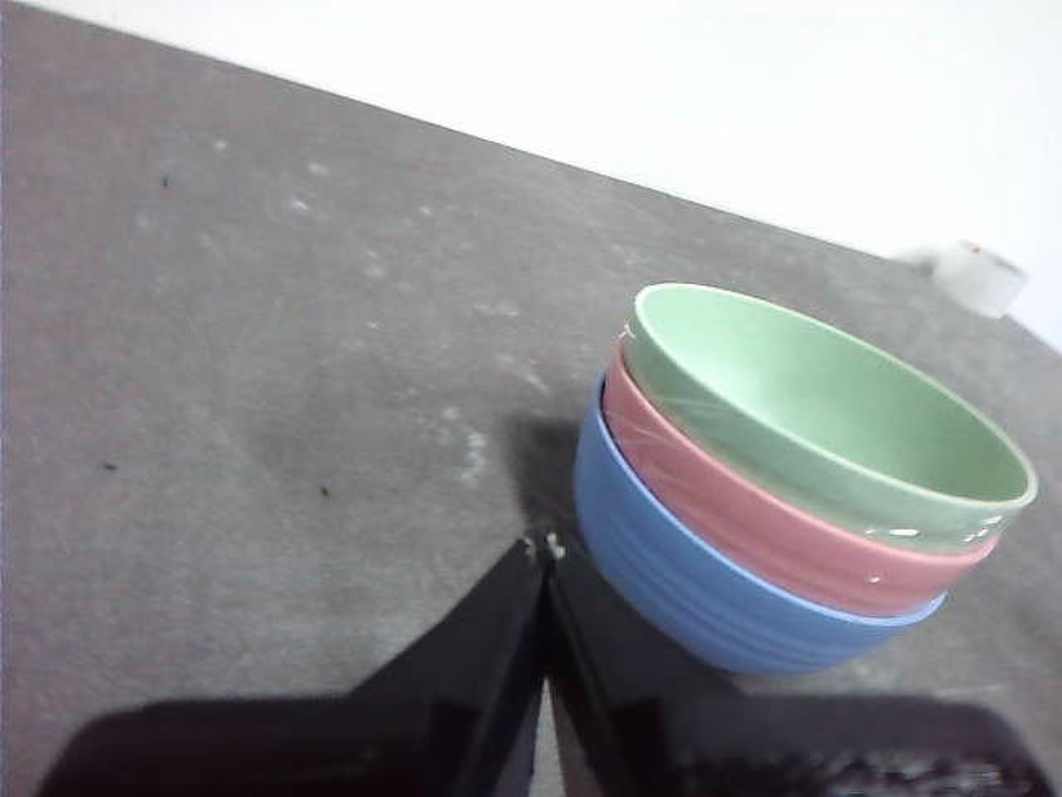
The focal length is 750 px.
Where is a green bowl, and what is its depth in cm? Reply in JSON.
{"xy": [805, 407], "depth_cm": 35.4}
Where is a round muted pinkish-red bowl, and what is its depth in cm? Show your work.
Position in the image: (838, 568)
Opposite edges: (606, 420), (945, 590)
Apparent span = √((945 - 606)² + (590 - 420)²) = 379 px
Real span ≈ 12.4 cm
Depth = focal length · real span / apparent span = 750 · 12.4 / 379 = 24.5 cm
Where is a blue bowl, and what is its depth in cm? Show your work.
Position in the image: (732, 618)
Opposite edges: (575, 475), (862, 651)
Apparent span = √((862 - 575)² + (651 - 475)²) = 337 px
Real span ≈ 11.8 cm
Depth = focal length · real span / apparent span = 750 · 11.8 / 337 = 26.3 cm
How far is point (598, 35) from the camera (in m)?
0.752
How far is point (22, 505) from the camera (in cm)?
24.1
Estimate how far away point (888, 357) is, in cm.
32.9
